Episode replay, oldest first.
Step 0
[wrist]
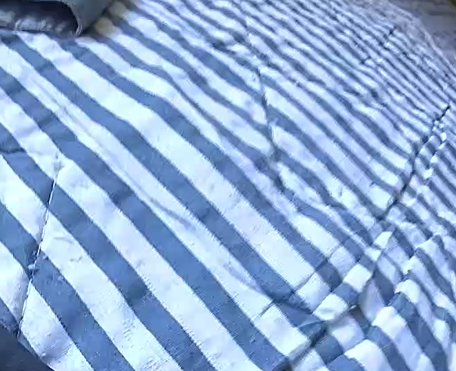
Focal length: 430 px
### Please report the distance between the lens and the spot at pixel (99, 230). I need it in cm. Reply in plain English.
I'd say 14.4 centimetres.

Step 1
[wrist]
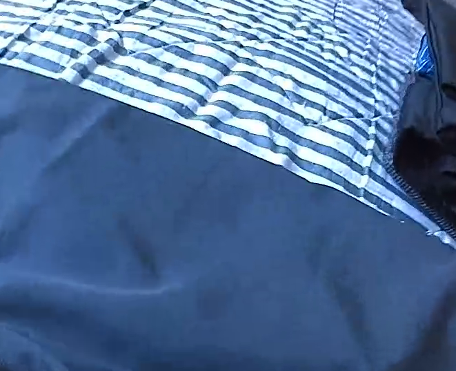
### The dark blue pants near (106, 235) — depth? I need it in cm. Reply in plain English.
Looks like 19.6 centimetres.

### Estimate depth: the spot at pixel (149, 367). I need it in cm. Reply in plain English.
16.4 centimetres from the camera.

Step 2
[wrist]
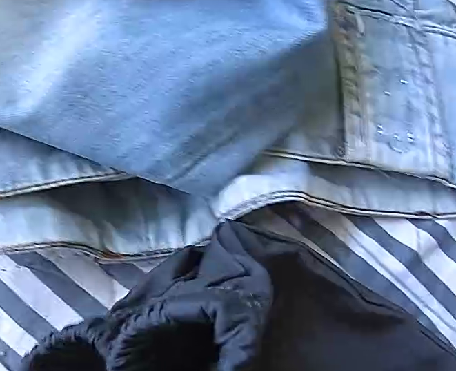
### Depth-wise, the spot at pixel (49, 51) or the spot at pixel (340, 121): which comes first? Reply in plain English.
That's the spot at pixel (49, 51).

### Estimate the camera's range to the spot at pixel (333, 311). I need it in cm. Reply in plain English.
Maybe 17.1 centimetres.

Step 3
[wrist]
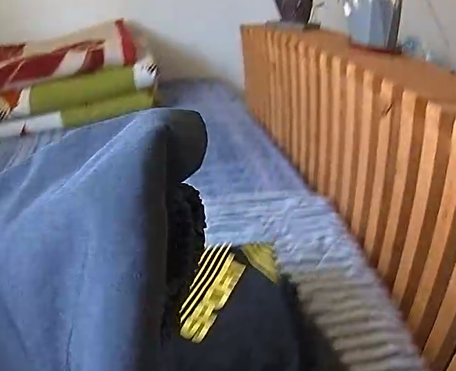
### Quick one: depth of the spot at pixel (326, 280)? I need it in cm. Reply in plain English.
Close to 55.9 centimetres.

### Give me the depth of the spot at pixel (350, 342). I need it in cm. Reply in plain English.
Somewhere near 45.5 centimetres.

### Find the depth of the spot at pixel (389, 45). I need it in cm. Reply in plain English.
Around 77.8 centimetres.

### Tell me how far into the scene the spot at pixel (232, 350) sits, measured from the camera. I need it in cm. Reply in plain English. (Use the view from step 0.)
Estimated at 13.1 centimetres.

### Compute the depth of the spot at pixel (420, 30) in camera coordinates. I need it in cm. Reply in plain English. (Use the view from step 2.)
Somewhere near 21.2 centimetres.

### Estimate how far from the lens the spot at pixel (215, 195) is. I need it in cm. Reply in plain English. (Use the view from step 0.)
Estimated at 17.1 centimetres.

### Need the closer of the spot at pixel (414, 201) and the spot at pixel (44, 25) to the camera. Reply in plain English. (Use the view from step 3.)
It's the spot at pixel (414, 201).

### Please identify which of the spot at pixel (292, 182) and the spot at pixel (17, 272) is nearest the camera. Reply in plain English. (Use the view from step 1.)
The spot at pixel (17, 272) is nearer the lens.

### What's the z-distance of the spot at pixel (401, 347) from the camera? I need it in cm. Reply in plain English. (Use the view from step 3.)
It's 44.8 centimetres away.

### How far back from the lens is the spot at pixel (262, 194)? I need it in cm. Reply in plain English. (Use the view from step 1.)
About 24.1 centimetres.

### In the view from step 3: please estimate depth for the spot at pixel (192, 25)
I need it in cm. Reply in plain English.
Roughly 180.5 centimetres.

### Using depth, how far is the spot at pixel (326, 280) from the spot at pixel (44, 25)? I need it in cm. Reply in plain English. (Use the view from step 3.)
My estimate is 166.7 centimetres.

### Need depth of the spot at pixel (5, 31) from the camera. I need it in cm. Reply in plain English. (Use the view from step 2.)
It's roughly 14.2 centimetres from the lens.

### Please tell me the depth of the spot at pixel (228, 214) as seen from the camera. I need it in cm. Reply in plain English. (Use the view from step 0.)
Roughly 16.7 centimetres from the viewpoint.

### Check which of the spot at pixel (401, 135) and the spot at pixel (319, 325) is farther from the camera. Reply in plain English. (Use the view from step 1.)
I think the spot at pixel (401, 135).

